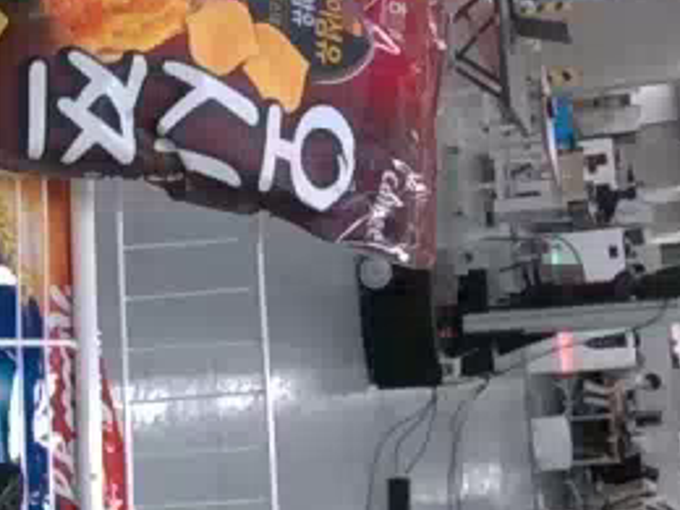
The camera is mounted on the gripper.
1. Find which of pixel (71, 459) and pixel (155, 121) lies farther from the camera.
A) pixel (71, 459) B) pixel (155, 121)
A
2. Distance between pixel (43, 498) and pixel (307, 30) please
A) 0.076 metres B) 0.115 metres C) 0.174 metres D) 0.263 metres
D
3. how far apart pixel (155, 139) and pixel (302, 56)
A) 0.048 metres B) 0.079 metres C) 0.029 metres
B
